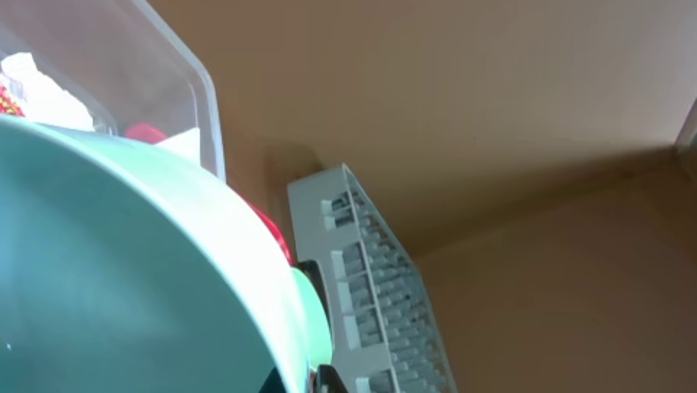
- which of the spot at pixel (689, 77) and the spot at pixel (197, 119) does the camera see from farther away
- The spot at pixel (689, 77)
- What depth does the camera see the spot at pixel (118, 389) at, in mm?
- 136 millimetres
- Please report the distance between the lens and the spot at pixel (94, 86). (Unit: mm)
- 355 millimetres
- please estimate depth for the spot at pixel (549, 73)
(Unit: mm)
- 816 millimetres
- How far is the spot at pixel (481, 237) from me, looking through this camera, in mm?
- 1247 millimetres
